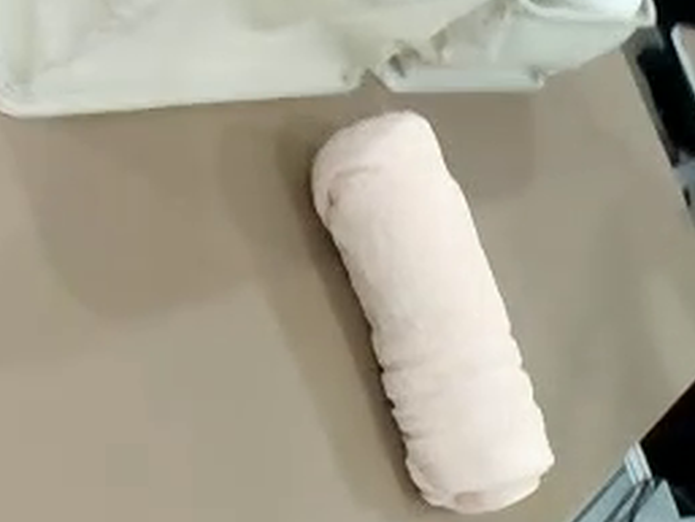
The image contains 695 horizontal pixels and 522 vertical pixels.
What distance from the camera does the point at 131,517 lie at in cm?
37.3

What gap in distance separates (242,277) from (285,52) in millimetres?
122

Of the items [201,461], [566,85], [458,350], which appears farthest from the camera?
[566,85]

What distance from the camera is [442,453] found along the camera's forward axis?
49.0 centimetres

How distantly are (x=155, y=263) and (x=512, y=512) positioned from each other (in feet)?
0.926

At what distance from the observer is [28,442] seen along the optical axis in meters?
0.351

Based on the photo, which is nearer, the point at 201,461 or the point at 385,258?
the point at 201,461

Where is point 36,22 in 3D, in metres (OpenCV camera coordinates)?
(-0.130, -0.101, 0.389)

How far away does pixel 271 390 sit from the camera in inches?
18.20

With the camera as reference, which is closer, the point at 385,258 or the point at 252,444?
the point at 252,444

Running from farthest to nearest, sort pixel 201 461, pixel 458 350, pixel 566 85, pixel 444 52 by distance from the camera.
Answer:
pixel 566 85 > pixel 444 52 > pixel 458 350 > pixel 201 461

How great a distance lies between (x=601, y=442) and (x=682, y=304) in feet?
1.054

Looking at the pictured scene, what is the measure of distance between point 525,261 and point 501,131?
0.118m

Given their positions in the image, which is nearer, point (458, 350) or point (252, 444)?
point (252, 444)

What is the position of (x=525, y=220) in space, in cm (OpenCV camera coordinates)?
(13.5, -3.2, 74.2)

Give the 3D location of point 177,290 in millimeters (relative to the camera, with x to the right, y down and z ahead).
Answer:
(-77, 12, 442)

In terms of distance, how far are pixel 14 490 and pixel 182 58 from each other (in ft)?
0.692

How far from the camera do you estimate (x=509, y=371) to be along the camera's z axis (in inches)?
19.80

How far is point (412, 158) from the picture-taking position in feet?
1.687

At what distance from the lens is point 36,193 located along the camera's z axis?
398 mm

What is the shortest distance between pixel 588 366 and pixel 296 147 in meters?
0.319

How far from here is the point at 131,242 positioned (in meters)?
0.431

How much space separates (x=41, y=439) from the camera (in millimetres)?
356
